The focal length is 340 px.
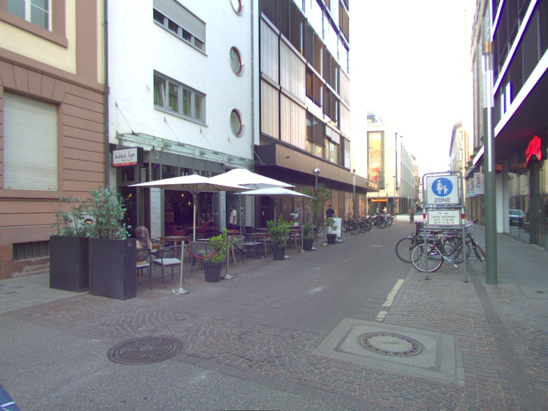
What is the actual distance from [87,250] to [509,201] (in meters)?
20.1

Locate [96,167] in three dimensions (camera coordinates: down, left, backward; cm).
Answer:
(-100, 486, -907)

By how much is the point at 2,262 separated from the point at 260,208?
11833 millimetres

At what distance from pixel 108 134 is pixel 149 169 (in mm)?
1912

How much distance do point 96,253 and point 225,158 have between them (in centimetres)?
958

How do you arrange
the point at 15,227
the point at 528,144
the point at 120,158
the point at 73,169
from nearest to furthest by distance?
the point at 15,227
the point at 73,169
the point at 120,158
the point at 528,144

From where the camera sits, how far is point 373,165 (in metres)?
69.2

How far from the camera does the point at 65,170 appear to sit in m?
8.27

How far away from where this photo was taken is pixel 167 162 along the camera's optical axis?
11.7 metres

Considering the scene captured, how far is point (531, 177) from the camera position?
1330 centimetres

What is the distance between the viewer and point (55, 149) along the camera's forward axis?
8245mm

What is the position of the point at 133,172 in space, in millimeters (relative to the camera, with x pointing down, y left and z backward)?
(-1055, 4601, -10931)

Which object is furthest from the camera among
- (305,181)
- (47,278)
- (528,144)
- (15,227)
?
(305,181)

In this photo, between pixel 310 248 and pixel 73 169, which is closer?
pixel 73 169

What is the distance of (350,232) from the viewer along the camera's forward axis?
20481mm

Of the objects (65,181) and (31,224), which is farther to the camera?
(65,181)

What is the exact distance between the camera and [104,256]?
568 cm

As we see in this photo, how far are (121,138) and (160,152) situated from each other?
172cm

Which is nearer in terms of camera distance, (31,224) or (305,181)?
(31,224)

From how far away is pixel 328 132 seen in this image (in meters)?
28.8

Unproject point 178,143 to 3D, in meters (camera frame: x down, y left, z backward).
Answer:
(-1.98, 3.13, -11.06)

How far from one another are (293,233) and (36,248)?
7312 mm

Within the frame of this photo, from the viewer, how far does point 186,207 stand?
18215 mm
